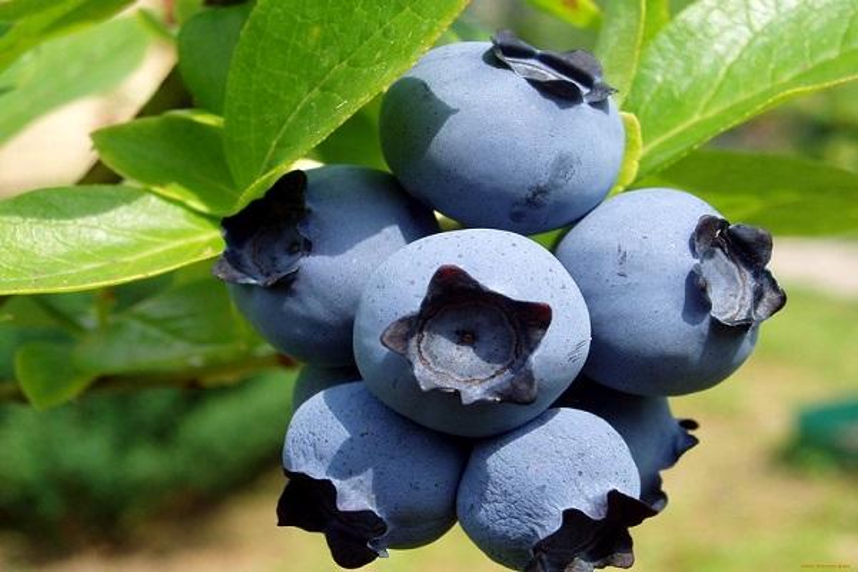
[INFO] width (the blueberry located at [504, 133]) (meters): 0.016
